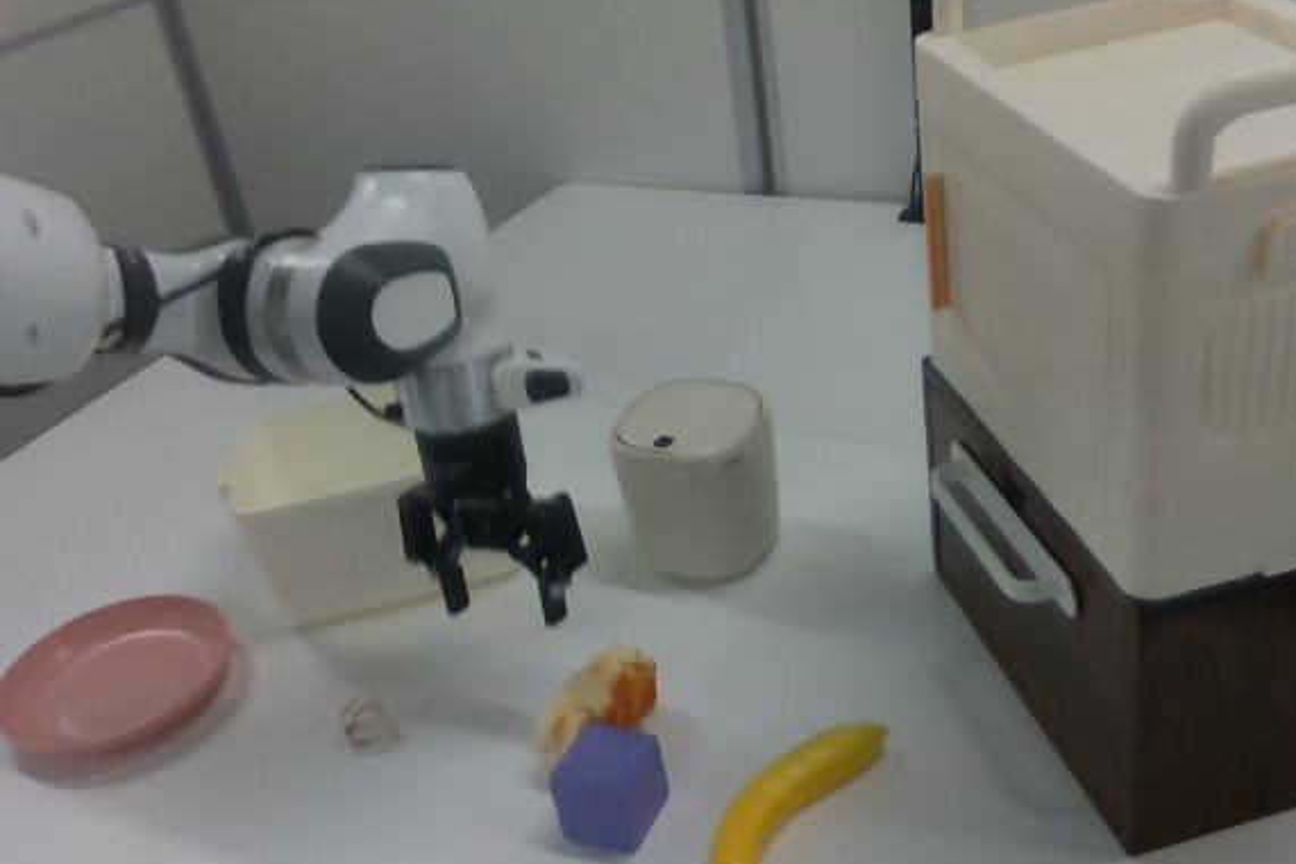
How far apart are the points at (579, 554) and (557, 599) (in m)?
0.04
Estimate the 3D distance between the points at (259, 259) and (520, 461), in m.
0.23
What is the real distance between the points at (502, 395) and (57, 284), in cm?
34.2
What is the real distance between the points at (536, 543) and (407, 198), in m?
0.27
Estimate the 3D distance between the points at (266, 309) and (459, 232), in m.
0.14
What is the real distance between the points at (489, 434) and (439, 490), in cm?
5.7
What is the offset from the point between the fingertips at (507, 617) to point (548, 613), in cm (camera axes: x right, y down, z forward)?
3.6, -0.6, -3.5
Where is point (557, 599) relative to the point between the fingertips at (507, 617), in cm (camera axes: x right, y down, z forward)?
4.3, -1.7, -3.9
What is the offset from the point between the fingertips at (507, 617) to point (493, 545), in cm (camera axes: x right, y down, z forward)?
-0.4, -5.7, -3.9
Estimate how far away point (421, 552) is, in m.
1.06
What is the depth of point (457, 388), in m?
0.94
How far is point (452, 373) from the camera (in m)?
0.94
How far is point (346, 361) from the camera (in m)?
0.85
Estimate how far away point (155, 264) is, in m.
0.85
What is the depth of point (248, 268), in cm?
87.0
